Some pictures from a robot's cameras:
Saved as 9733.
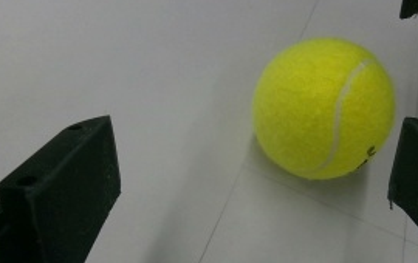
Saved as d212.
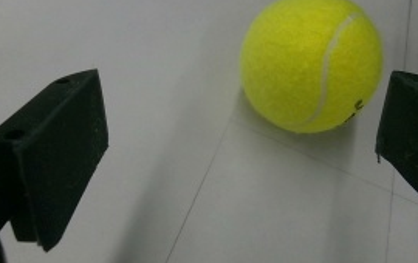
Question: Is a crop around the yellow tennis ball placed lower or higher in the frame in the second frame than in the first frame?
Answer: higher

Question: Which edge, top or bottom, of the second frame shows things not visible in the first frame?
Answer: bottom

